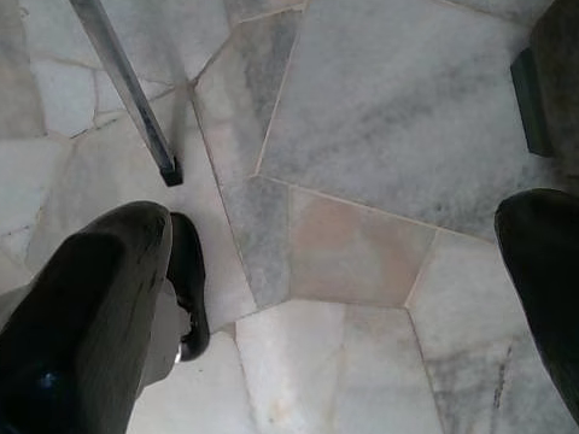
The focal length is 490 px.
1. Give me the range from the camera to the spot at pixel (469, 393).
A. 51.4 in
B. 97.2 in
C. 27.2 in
C
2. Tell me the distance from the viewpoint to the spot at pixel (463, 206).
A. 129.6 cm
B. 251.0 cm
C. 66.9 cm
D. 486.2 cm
C
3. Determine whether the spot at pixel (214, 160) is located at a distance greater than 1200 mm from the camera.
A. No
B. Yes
A
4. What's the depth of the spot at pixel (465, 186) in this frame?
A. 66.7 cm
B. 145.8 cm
A
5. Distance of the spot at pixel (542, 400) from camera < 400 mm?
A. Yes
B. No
B
